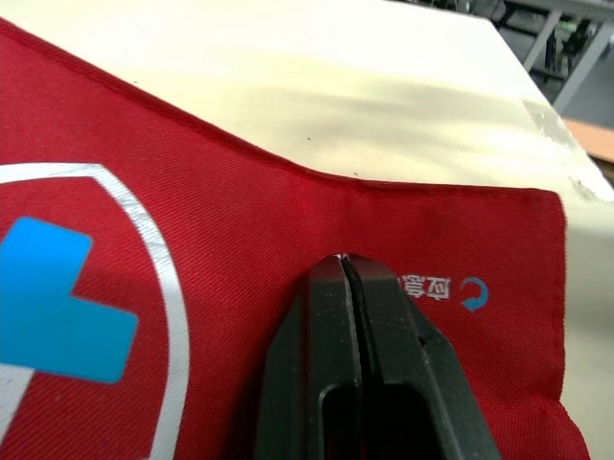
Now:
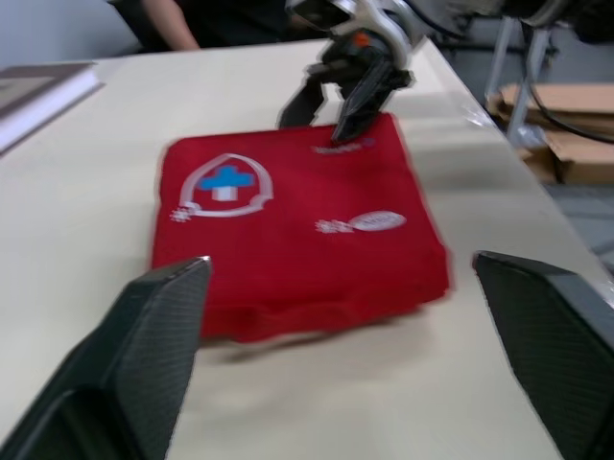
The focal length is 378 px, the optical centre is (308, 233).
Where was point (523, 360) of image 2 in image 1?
on the gripper
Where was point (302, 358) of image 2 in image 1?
out of view
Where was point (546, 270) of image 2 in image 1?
on the gripper
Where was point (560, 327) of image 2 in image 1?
on the gripper
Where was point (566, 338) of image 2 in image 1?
on the gripper
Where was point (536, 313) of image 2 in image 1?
on the gripper
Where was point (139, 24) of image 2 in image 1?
out of view
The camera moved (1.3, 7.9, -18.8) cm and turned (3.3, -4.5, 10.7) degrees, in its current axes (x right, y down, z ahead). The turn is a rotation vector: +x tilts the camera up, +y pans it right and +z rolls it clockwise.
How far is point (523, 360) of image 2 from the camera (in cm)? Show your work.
In image 1: it moves with the camera, so can't triangulate
Depth ≈ 8.1 cm
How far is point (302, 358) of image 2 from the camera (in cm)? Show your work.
In image 1: out of view, so can't triangulate
Depth ≈ 21.2 cm
